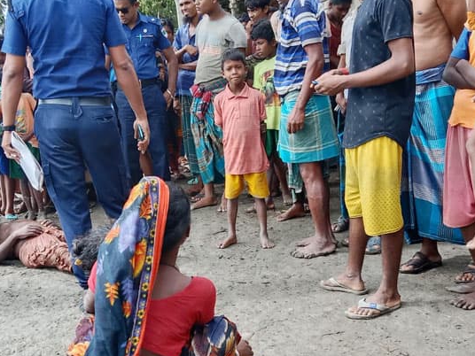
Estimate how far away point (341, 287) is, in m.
3.303
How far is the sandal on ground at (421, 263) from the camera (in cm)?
358.1
